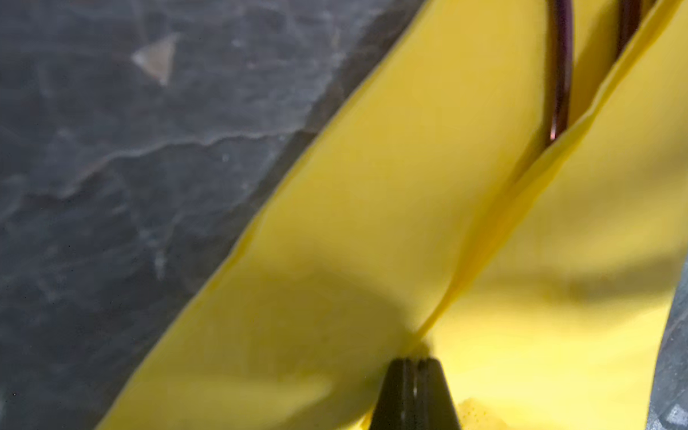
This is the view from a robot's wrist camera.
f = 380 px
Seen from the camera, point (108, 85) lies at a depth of 5 cm.
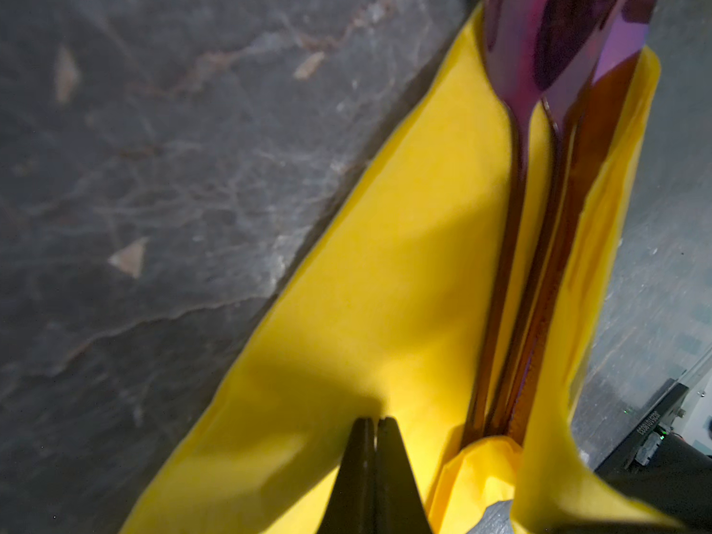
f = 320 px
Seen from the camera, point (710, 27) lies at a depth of 12 cm.
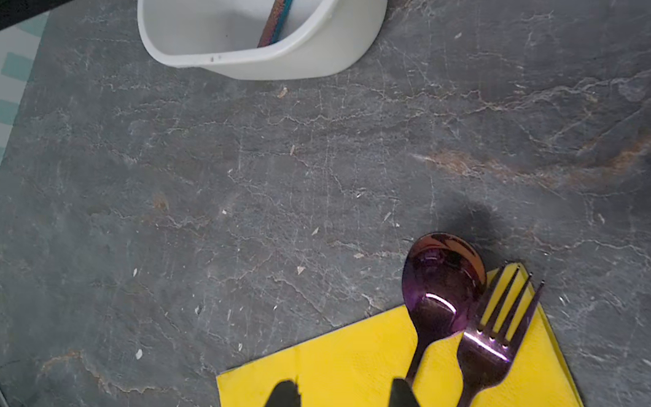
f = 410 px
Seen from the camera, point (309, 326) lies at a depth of 25 cm.
